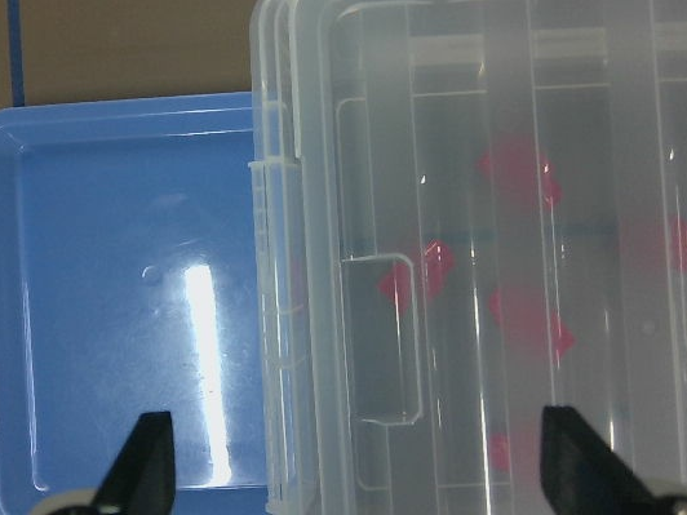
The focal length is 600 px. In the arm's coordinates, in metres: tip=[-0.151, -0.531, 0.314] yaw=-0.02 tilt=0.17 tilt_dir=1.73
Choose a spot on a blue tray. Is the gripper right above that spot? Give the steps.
Blue tray: at (110, 208)
Spot straight below the gripper: (339, 303)
Error right in the picture ≈ -0.184 m
Error up in the picture ≈ 0.078 m
Picture right, in the arm's axes = (cos(yaw), sin(yaw)) = (cos(-0.02), sin(-0.02)) = (1.000, -0.020)
Picture up, in the arm's axes = (-sin(yaw), cos(yaw)) = (0.020, 1.000)
Move = error right · picture right + error up · picture up = -0.184 · (1.000, -0.020) + 0.078 · (0.020, 1.000) = (-0.182, 0.082) m
Target = tip + move = (-0.151, -0.531) + (-0.182, 0.082) = (-0.333, -0.449) m
Length of the move = √((-0.182)² + 0.082²) = 0.200 m
Lined up (within 0.02 m)? 0.200 ≥ 0.02, so no
